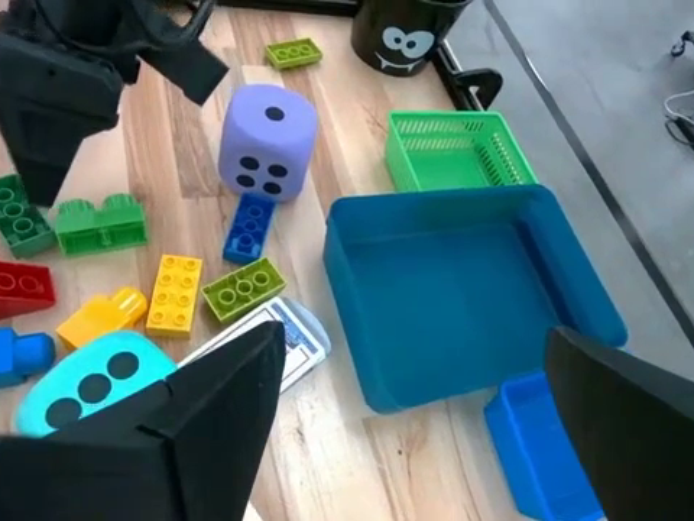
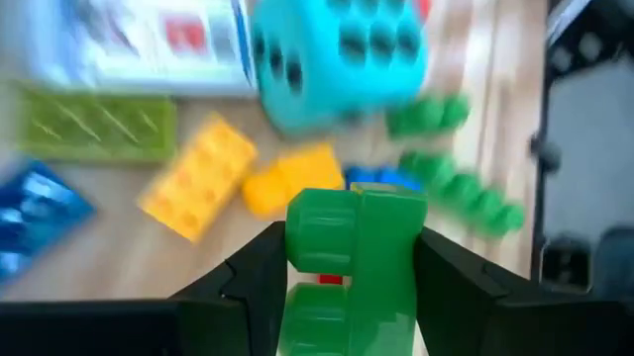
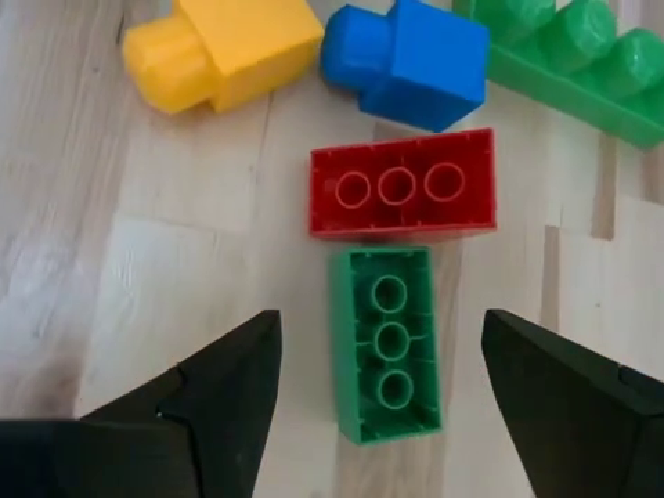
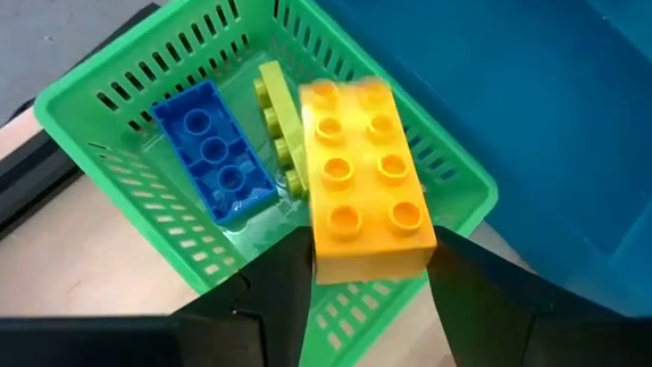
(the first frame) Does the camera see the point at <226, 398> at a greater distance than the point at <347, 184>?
no

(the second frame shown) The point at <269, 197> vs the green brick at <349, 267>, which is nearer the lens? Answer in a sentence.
In the depth comparison of the point at <269, 197> and the green brick at <349, 267>, the closer one is the green brick at <349, 267>.

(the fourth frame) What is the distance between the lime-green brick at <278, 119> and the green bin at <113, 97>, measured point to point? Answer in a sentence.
A string stretched from the lime-green brick at <278, 119> to the green bin at <113, 97> would measure 7.1 centimeters.

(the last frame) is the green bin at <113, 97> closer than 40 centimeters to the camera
yes

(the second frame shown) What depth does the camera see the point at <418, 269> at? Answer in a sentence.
The point at <418, 269> has a depth from the camera of 8.9 centimeters.

